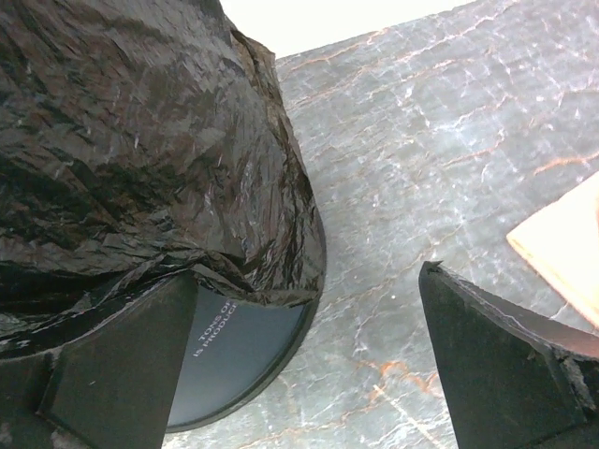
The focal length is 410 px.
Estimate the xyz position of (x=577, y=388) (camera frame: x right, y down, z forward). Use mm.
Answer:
(43, 25, 60)

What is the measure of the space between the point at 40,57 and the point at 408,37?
33.7 centimetres

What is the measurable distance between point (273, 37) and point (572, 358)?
40.4 cm

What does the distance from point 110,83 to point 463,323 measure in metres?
0.110

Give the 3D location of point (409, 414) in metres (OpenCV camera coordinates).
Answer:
(0.065, 0.112, 0.234)

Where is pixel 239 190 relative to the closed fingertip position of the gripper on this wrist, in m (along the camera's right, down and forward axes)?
(-0.026, -0.030, 0.006)

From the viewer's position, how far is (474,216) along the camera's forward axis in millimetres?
273

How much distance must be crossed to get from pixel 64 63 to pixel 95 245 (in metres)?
0.045

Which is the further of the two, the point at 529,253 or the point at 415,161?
the point at 415,161

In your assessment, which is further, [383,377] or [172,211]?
[383,377]

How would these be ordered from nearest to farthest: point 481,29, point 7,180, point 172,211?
point 7,180 → point 172,211 → point 481,29

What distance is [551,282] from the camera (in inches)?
9.44

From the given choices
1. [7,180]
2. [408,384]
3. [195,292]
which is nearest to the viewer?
[7,180]

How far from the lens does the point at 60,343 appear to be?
0.077m

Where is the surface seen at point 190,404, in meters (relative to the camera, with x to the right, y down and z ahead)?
(-0.071, 0.118, 0.265)

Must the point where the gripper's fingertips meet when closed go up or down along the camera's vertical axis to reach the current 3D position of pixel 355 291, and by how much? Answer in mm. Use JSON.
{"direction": "down", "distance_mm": 28}

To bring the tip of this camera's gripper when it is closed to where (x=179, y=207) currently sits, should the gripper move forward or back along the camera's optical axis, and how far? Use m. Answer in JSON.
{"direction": "back", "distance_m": 0.023}

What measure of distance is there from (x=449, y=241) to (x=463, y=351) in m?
0.175

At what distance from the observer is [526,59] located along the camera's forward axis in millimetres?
314

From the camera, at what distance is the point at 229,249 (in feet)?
0.488

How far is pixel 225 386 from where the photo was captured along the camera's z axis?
26.2 centimetres

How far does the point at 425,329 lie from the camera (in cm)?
25.2

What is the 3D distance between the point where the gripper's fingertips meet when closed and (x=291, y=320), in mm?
123

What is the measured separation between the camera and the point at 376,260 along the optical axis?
0.280 meters

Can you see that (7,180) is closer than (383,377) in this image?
Yes

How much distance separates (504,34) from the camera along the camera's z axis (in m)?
0.330

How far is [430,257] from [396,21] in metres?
0.235
